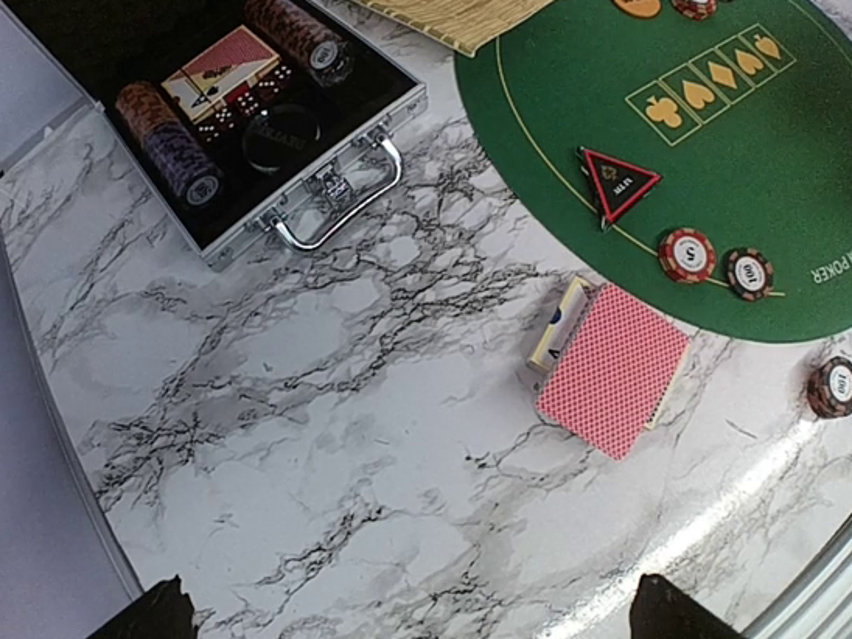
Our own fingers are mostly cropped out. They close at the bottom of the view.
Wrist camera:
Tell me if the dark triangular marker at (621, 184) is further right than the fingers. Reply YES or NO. YES
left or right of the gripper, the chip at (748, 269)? Right
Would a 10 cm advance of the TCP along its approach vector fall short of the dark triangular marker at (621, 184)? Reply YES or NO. YES
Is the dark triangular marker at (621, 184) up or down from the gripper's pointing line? Up
